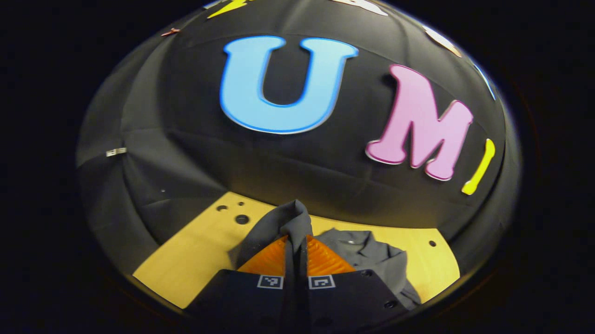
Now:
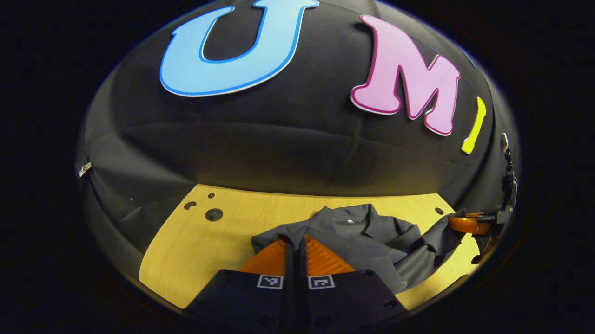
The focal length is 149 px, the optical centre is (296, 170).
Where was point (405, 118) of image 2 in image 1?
[408, 167]
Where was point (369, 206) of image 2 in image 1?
[369, 232]
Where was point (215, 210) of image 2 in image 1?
[243, 216]
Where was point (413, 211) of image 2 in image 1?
[406, 241]
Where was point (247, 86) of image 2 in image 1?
[292, 132]
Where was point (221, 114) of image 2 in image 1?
[268, 146]
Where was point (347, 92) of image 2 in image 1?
[364, 145]
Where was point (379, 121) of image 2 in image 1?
[386, 169]
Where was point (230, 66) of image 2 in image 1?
[283, 111]
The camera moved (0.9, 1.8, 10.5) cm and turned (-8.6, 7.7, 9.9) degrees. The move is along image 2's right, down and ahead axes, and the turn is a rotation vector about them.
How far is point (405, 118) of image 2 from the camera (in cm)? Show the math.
Match in image 1: (408, 167)
Lens distortion: too large to triangulate
Depth by eye ≈ 24.1 cm
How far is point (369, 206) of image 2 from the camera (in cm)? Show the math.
Match in image 1: (369, 232)
Lens distortion: too large to triangulate
Depth by eye ≈ 40.4 cm
